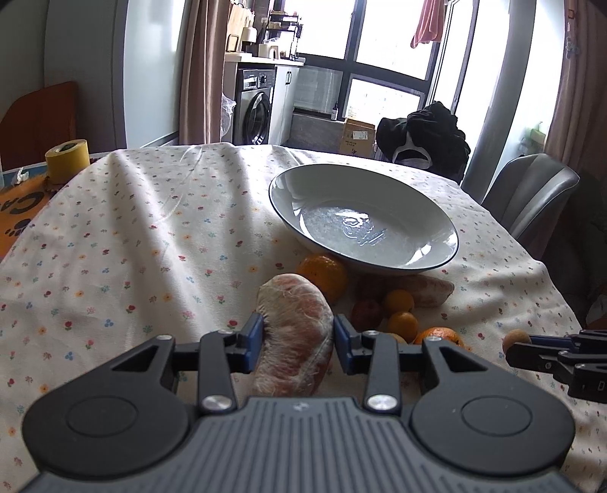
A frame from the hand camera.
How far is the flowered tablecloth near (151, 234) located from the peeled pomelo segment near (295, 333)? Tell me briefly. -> Estimated: 0.184 m.
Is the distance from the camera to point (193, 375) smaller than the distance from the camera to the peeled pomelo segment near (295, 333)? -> no
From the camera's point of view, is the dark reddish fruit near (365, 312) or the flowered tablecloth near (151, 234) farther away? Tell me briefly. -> The flowered tablecloth is further away.
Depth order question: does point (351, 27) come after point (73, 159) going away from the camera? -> yes
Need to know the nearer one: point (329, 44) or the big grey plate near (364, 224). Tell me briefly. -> Should be the big grey plate near (364, 224).
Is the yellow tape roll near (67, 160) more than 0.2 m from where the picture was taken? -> yes
